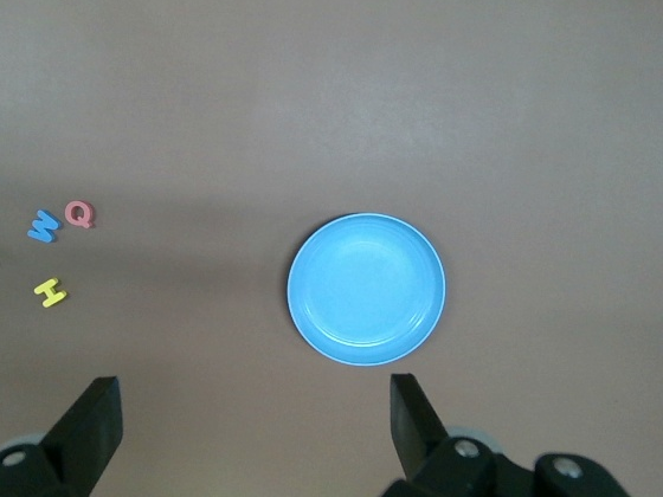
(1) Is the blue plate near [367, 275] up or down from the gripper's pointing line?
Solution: Move the gripper down.
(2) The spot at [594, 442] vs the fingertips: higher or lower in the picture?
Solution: The spot at [594, 442] is lower in the picture.
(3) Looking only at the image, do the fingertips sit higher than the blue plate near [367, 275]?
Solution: No.
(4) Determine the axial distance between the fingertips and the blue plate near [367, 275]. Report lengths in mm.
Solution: It's 419mm.
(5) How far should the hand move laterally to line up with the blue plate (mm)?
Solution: Approximately 119mm right.
